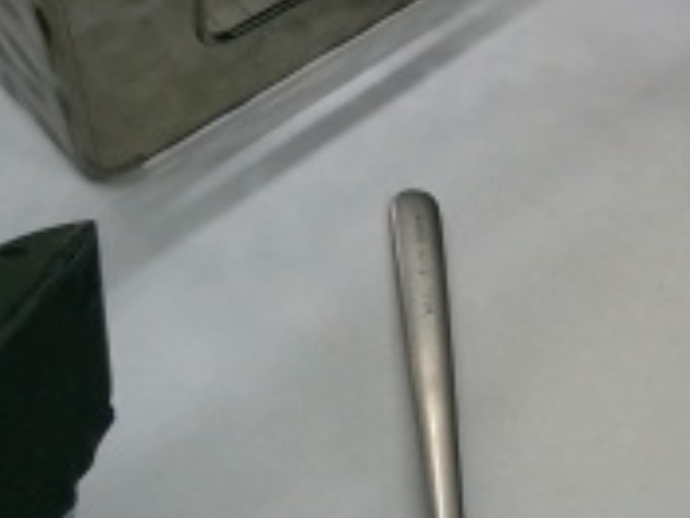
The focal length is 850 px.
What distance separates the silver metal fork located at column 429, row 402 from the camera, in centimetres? 19.9
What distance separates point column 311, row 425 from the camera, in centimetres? 19.5
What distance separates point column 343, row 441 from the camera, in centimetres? 19.4
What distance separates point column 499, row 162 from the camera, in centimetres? 23.9
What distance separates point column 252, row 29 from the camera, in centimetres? 21.3
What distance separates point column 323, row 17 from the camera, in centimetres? 23.3
